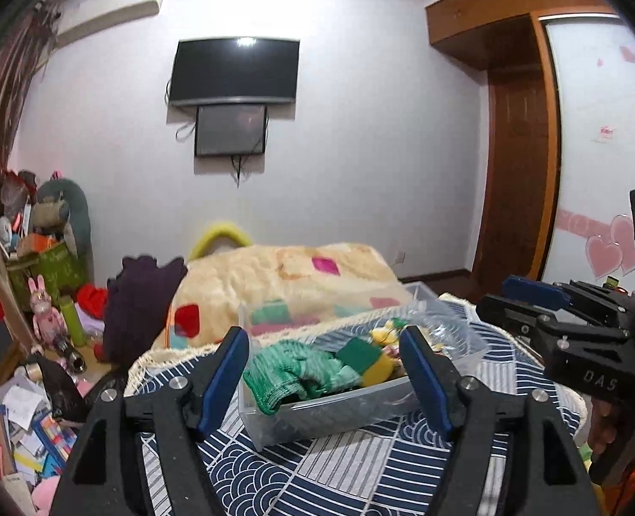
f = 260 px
I'd like the distance from the camera to pixel x=431, y=189.
(a) 93 centimeters (b) 191 centimeters
b

i need the depth for pixel x=324, y=309
(a) 9 centimeters (b) 36 centimeters (c) 14 centimeters (d) 22 centimeters
b

quick check: pixel x=267, y=191 or pixel x=144, y=316 closer to cam?
(a) pixel x=144, y=316 (b) pixel x=267, y=191
a

Depth to pixel x=512, y=129, please.
(a) 37 centimeters (b) 335 centimeters (c) 77 centimeters (d) 160 centimeters
d

Guess how far pixel x=182, y=196 is from the lens.
(a) 79 centimeters (b) 136 centimeters (c) 400 centimeters (d) 233 centimeters
b

What distance separates pixel x=501, y=76 from the camera?
(a) 151 centimeters (b) 87 centimeters
a

